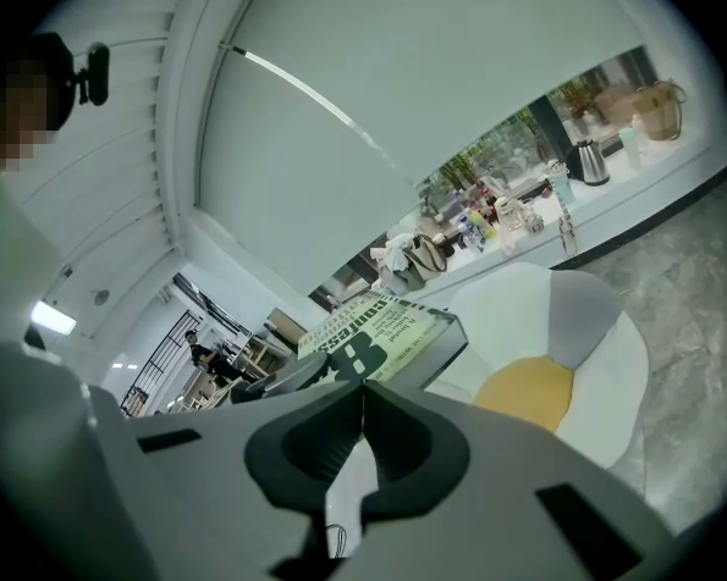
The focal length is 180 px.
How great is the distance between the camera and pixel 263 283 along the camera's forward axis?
2.010m

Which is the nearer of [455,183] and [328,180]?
[328,180]

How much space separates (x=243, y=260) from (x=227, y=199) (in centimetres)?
70.6

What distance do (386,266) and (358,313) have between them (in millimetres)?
988

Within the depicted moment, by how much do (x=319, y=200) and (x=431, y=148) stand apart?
0.810 m

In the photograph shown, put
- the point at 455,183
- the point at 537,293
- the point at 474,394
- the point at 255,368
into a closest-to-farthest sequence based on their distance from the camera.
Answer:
the point at 537,293 < the point at 474,394 < the point at 455,183 < the point at 255,368

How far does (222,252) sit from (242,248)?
230mm

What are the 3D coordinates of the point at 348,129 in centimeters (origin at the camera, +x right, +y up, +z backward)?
(-8.7, 90.0, -84.4)

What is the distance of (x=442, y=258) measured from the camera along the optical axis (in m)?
1.110

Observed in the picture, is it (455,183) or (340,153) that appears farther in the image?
(455,183)

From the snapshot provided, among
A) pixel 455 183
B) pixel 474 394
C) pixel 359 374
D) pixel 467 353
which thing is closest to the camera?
pixel 359 374

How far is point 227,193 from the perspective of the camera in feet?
4.645

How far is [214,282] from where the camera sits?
8.237ft

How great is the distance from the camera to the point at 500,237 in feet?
2.861

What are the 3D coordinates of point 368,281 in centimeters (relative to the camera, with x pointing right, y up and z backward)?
(4.6, 8.7, -173.6)

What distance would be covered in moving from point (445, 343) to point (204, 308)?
6.591m

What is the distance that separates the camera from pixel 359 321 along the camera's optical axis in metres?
0.271

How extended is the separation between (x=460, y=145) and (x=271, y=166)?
1.235 metres

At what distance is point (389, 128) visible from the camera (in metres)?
0.785

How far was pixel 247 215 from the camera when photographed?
1552 millimetres

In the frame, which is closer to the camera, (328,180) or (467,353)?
(467,353)

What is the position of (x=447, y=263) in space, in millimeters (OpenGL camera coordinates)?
(558, 184, -1151)

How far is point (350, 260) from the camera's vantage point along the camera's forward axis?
1603 millimetres
